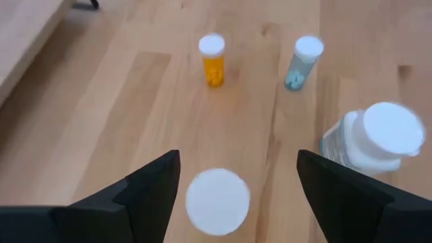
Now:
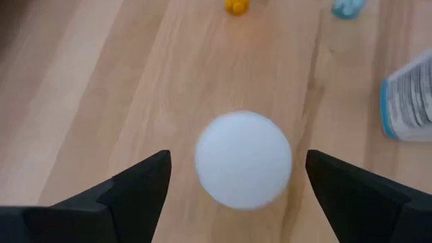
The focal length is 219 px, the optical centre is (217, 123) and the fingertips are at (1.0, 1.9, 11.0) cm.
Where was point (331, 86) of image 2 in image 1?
[286, 139]
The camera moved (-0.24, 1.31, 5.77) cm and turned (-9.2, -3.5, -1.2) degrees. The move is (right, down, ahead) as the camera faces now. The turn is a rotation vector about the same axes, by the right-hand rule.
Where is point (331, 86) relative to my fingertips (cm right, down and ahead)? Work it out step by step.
Match in image 1: (286, 139)
Lens distortion: small
Without the rotation = (286, 139) rotated by (9.2, 3.5, 1.2) degrees = (301, 105)
Shift in x = 301 - 331 = -30 px
Pixels from centre = 301 - 217 = 84 px
Depth = (focal length * move right - pixels from centre * move ahead) / shift = (219 * (-0.24) - 84 * 5.77) / (-30) = (-52.56 - 484.68) / (-30) = -537.24 / (-30) = 17.9 cm
Right of the camera = (x - centre x) * depth / focal length = (331 - 217) * 17.9 / 219 = 9.3 cm
Down from the camera = (y - centre y) * depth / focal length = (86 - 123) * 17.9 / 219 = -3.0 cm
Offset = (right, down, depth) - fingertips = (9.3, -3.0, 17.9) - (1.0, 1.9, 11.0) = (8.3, -4.9, 6.9) cm
Between the fingers? no
